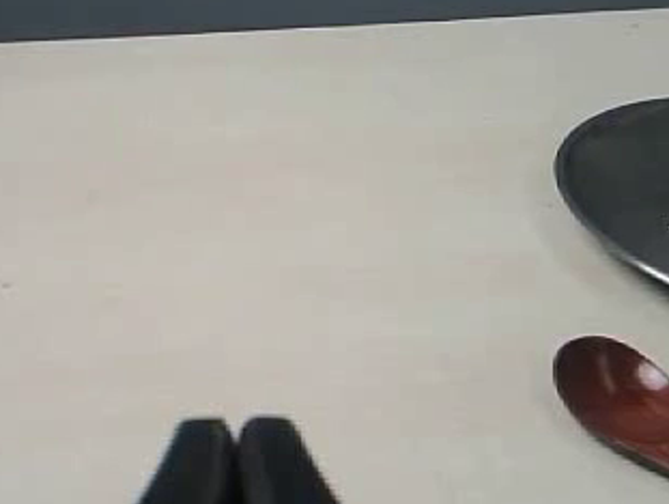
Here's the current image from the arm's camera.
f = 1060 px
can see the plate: Yes
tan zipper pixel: Tan zipper not found
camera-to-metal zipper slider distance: Metal zipper slider not visible
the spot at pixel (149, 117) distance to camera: 22.7 in
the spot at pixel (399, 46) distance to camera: 26.3 in
